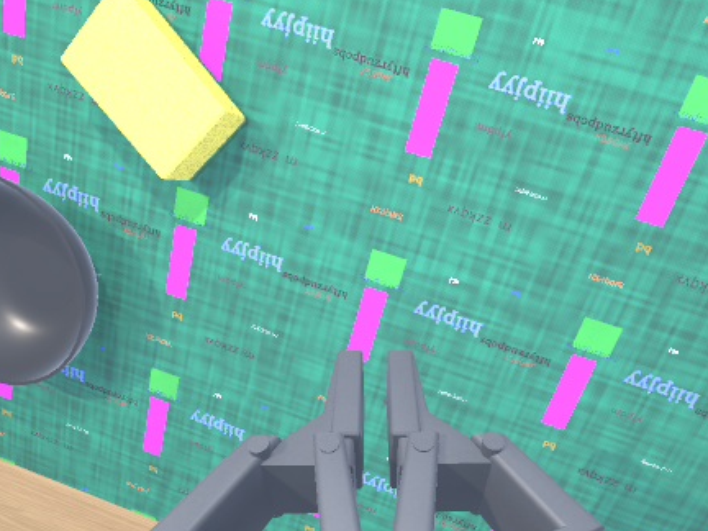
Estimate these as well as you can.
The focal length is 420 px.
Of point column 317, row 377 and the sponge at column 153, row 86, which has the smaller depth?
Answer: sponge at column 153, row 86
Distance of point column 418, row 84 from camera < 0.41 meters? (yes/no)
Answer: Yes.
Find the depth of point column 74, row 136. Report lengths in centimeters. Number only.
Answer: 35.0
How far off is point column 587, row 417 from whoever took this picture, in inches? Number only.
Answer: 11.5
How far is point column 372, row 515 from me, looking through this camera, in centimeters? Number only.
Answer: 34.5
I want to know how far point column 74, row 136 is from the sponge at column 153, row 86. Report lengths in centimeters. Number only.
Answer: 10.7
